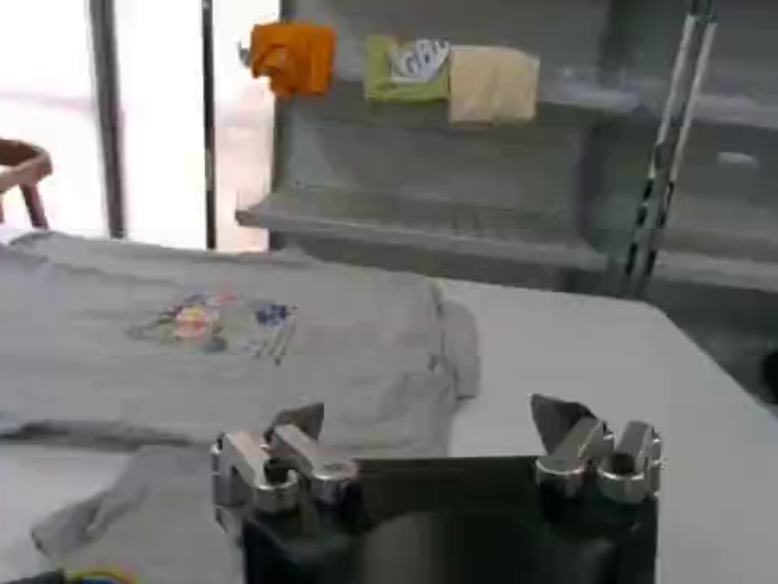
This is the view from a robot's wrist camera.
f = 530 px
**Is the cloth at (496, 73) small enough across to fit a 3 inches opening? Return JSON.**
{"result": false}

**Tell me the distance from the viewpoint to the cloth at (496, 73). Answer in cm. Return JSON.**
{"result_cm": 114.1}

